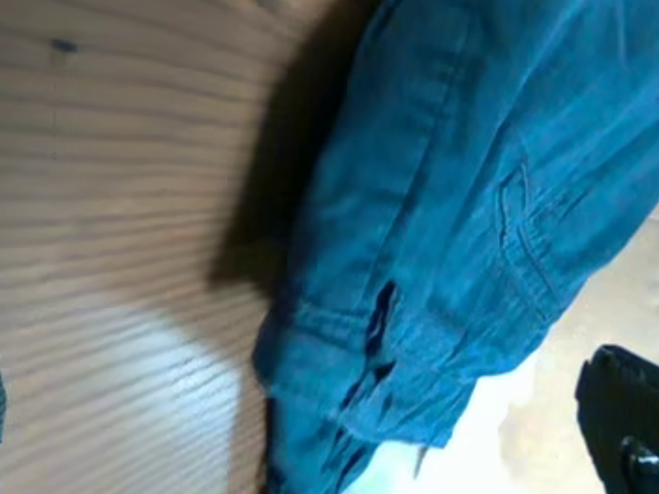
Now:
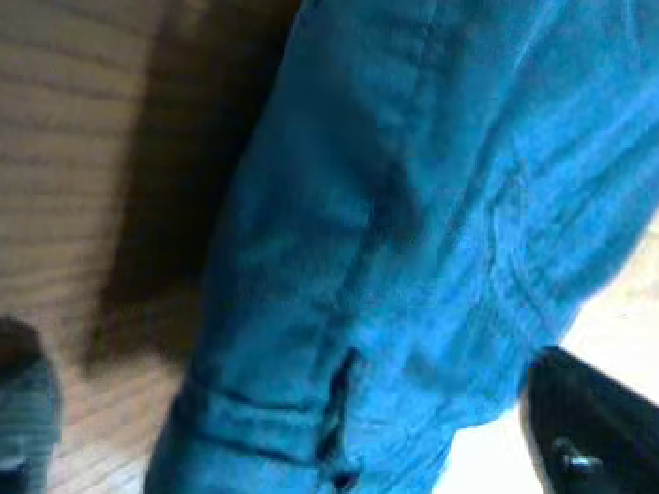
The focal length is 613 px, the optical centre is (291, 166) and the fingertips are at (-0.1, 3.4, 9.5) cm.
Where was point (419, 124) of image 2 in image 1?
[446, 126]
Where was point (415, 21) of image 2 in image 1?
[448, 52]
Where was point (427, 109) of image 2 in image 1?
[452, 115]
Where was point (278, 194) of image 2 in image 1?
[348, 171]
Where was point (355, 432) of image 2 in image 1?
[390, 344]
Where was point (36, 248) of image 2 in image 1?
[182, 199]
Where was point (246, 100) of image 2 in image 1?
[327, 105]
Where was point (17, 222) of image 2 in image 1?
[176, 182]
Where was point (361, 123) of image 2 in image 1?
[406, 124]
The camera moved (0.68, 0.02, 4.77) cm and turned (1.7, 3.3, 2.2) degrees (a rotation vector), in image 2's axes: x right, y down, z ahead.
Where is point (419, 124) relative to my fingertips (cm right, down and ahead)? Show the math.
Match in image 1: (446, 126)
Lens distortion: small, but the point shifts too little to triangulate reliably
Estimated depth ≈ 11.8 cm
Right of the camera = (x − centre x) × depth ÷ focal length = (419 − 291) × 11.8 ÷ 613 = 2.5 cm
Down from the camera = (y − centre y) × depth ÷ focal length = (124 − 166) × 11.8 ÷ 613 = -0.8 cm
Offset = (right, down, depth) − fingertips = (2.5, -0.8, 11.8) − (-0.1, 3.4, 9.5) = (2.6, -4.2, 2.3) cm
Between the fingers? no
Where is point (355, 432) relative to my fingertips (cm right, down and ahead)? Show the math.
Match in image 1: (390, 344)
Lens distortion: small
Without the rotation = (390, 344) rotated by (-1.7, -3.3, -2.2) degrees = (362, 359)
Parallax in y = 359 − 432 = -73 px
Pixels from centre = 359 − 166 = 193 px
Depth = (focal length × move down − pixels from centre × move ahead) ÷ parallax = (613 × 0.02 − 193 × 4.77) ÷ (-73) = (12.26 − 920.61) ÷ (-73) = -908.35 ÷ (-73) = 12.4 cm
Right of the camera = (x − centre x) × depth ÷ focal length = (355 − 291) × 12.4 ÷ 613 = 1.3 cm
Down from the camera = (y − centre y) × depth ÷ focal length = (432 − 166) × 12.4 ÷ 613 = 5.4 cm
Offset = (right, down, depth) − fingertips = (1.3, 5.4, 12.4) − (-0.1, 3.4, 9.5) = (1.4, 2.0, 2.9) cm
Between the fingers? no
